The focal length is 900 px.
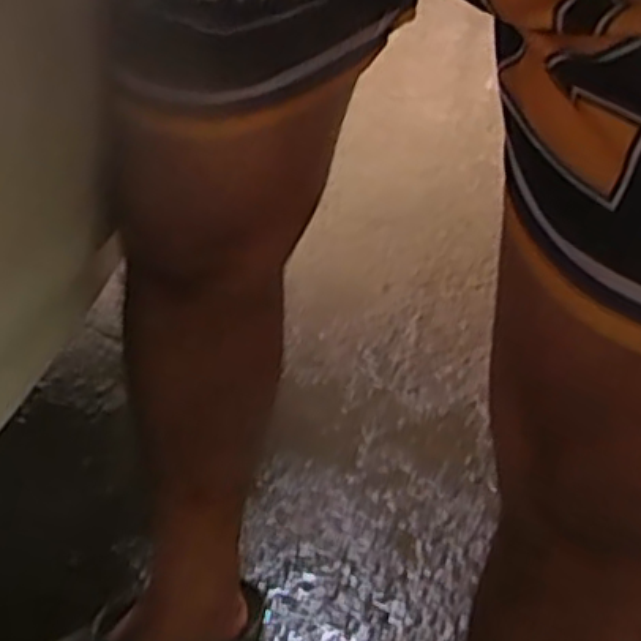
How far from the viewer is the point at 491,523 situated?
0.975 metres

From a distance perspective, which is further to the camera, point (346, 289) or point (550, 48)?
point (346, 289)

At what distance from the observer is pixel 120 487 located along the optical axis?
95.1 cm

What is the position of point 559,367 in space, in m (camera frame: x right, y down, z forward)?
(0.109, 0.021, 0.401)

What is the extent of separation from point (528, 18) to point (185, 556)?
0.550m

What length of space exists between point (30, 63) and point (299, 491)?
65.2 centimetres

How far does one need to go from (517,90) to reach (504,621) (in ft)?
0.895

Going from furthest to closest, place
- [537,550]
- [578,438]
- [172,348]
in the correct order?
[172,348] → [537,550] → [578,438]

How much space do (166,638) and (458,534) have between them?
35.4 centimetres

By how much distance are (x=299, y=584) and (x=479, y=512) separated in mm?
230

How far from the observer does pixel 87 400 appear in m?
1.077

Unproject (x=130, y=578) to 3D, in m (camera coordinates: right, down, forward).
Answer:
(-0.184, 0.251, 0.884)

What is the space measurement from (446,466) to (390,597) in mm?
215

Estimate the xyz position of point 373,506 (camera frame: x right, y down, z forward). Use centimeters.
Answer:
(5.9, 20.7, 99.3)

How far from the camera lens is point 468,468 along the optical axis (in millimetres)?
1050

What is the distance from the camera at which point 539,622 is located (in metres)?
0.458

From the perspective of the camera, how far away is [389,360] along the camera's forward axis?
1.201 metres

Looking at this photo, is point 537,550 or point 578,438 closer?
point 578,438

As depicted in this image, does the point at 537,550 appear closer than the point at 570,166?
No

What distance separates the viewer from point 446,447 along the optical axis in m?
1.080

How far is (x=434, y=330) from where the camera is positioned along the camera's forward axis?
1.266m

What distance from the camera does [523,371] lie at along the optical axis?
42.1 cm

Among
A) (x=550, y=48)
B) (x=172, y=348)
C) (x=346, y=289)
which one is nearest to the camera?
(x=550, y=48)
